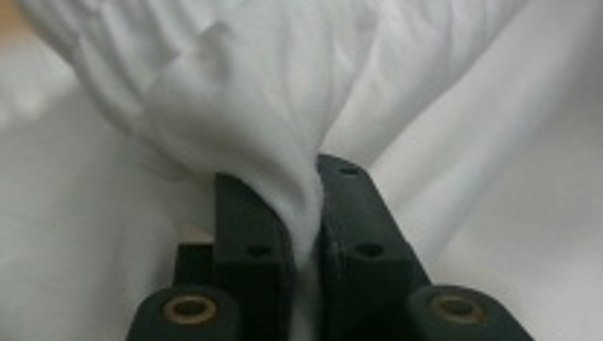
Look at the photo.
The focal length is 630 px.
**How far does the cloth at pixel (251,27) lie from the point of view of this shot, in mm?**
The depth of the cloth at pixel (251,27) is 105 mm.

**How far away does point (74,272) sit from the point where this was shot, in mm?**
The camera sees point (74,272) at a depth of 227 mm.

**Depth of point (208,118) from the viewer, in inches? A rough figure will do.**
Point (208,118) sits 4 in from the camera.

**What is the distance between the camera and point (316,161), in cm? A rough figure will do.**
Point (316,161) appears at a camera distance of 11 cm.

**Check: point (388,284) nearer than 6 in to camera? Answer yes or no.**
Yes

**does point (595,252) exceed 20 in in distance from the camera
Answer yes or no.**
No

